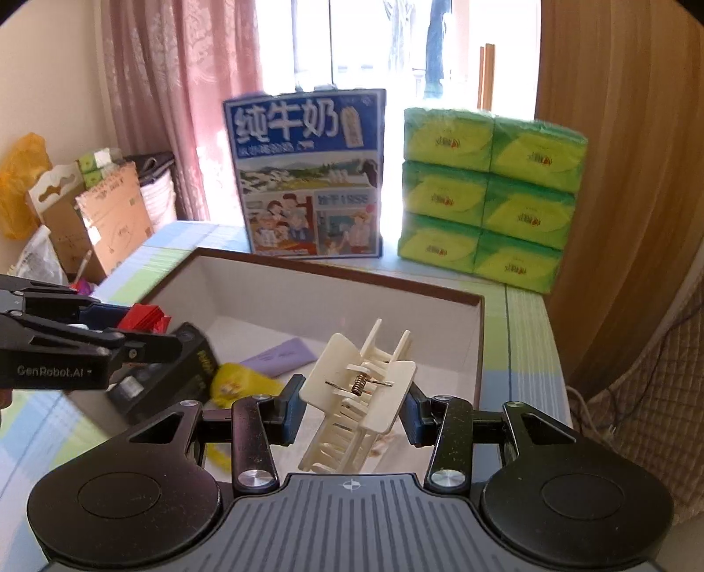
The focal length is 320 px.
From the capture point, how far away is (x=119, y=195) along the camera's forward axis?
3.423 feet

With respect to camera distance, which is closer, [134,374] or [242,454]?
[242,454]

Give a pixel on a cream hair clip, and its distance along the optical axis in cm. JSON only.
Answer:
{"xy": [361, 387], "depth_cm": 12.5}

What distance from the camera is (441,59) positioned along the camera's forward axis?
1445mm

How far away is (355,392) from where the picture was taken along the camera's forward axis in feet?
0.407

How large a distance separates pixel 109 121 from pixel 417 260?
2.070 metres

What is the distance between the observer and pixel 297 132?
0.407m

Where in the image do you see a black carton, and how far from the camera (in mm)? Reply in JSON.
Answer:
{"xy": [176, 374], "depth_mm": 291}

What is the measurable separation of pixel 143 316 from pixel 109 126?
6.965ft

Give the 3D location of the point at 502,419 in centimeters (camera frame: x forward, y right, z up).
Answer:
(8.3, 4.3, -3.3)

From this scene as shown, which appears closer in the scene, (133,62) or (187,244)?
(187,244)

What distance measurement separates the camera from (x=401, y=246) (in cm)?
53.2

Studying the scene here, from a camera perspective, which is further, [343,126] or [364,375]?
[343,126]

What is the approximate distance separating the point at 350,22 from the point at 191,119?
35.37 inches

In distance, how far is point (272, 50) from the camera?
1070mm

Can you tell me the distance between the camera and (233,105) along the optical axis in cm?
37.5

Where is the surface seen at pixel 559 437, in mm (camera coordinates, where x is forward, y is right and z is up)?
(69, 55, -35)

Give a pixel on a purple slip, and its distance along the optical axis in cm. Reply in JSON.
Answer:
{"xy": [282, 354], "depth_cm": 38.1}

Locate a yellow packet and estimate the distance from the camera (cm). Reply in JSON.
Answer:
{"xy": [240, 383], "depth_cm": 33.0}

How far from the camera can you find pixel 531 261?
435 mm

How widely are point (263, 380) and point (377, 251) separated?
11.83 inches
